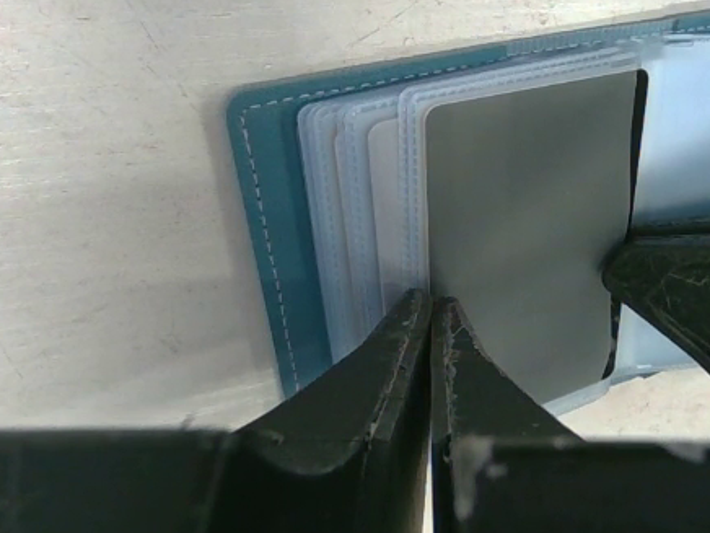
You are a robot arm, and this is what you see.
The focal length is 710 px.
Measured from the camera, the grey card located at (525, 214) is 15.0 cm away.
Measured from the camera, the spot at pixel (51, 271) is 13.7 cm away.
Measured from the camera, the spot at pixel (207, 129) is 13.3 cm away.
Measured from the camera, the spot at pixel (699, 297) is 15.0 cm away.
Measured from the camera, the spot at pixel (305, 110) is 13.3 cm away.
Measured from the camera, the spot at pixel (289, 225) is 14.5 cm away.
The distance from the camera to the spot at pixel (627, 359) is 18.4 cm.
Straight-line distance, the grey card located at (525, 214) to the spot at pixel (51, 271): 9.3 cm.
